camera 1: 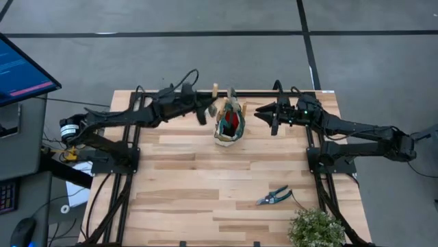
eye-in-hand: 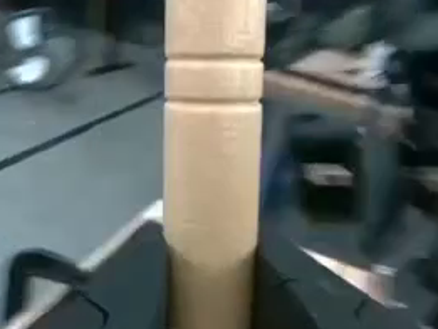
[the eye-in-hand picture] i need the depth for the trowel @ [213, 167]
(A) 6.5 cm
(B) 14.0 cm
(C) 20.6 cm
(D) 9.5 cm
D
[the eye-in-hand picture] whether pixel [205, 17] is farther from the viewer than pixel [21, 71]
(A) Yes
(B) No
B
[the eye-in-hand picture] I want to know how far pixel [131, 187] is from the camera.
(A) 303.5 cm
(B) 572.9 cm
A
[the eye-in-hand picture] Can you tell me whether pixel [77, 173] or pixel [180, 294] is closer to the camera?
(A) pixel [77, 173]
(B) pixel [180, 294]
B
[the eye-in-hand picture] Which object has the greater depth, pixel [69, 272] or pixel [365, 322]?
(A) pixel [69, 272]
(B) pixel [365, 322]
A
